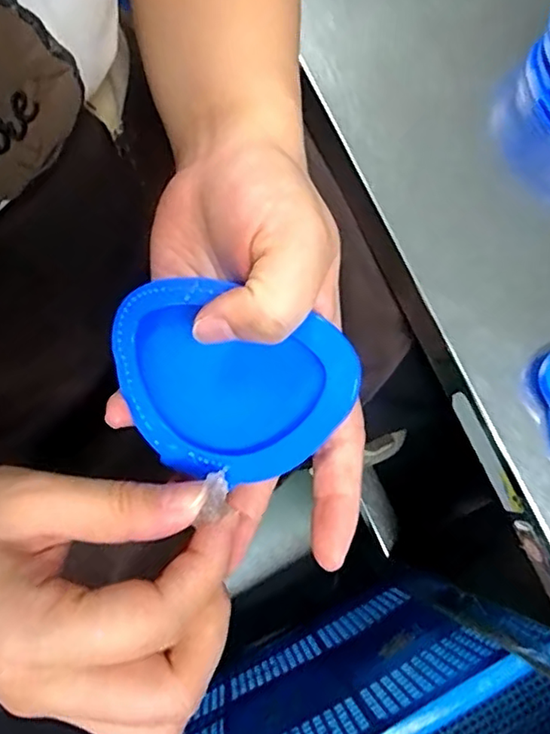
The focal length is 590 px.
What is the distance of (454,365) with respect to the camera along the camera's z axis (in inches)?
14.85

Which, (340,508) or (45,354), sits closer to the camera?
(340,508)

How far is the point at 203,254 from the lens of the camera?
22.5 cm

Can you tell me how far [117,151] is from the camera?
32.4cm

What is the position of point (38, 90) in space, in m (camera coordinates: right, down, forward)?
(-0.086, -0.100, 0.209)

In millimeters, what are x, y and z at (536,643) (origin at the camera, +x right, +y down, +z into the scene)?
(193, 206, 458)

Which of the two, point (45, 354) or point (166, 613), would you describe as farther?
point (45, 354)

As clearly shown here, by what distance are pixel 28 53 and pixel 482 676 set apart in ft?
1.962

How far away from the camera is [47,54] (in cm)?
20.3

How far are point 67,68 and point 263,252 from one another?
0.106 m

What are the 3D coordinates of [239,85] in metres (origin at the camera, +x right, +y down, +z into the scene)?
(-0.015, -0.111, 0.236)

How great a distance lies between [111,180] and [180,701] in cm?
26.3

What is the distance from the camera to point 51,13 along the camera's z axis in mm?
200

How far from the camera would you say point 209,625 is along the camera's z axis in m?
0.183

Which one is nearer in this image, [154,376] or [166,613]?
[166,613]

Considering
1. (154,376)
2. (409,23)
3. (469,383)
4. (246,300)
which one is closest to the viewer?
(246,300)

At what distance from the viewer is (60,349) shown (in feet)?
1.110

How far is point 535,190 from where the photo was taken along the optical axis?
0.416 m

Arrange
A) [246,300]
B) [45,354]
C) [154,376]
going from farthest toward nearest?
[45,354] > [154,376] > [246,300]

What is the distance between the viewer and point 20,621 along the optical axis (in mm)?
156

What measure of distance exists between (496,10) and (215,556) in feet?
1.359

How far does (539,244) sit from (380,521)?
517 mm

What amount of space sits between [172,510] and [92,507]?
1.00 inches
